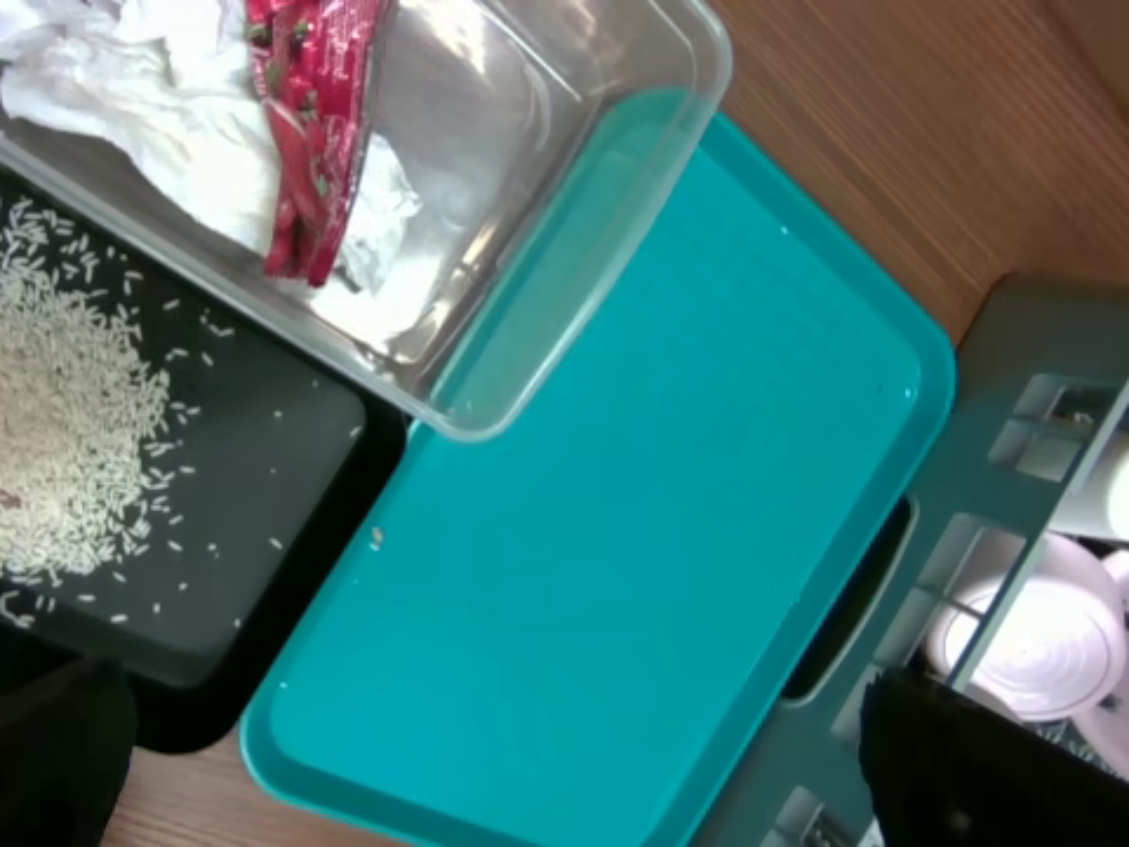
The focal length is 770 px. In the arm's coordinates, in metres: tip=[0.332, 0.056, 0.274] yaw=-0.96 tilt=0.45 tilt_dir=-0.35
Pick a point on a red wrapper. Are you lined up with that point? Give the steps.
Red wrapper: at (314, 36)
Spot straight below the gripper: (276, 381)
Error right in the image ≈ 0.014 m
Error up in the image ≈ 0.137 m
Image right, in the arm's axes = (cos(yaw), sin(yaw)) = (cos(-0.96), sin(-0.96)) = (0.574, -0.819)
Image up, in the arm's axes = (-sin(yaw), cos(yaw)) = (0.819, 0.574)
Move = error right × image right + error up × image up = 0.014 × (0.574, -0.819) + 0.137 × (0.819, 0.574) = (0.120, 0.067) m
Target = tip + move = (0.332, 0.056) + (0.120, 0.067) = (0.452, 0.123) m
Length of the move = √(0.120² + 0.067²) = 0.137 m
Lined up (within 0.02 m)? 0.137 ≥ 0.02, so no
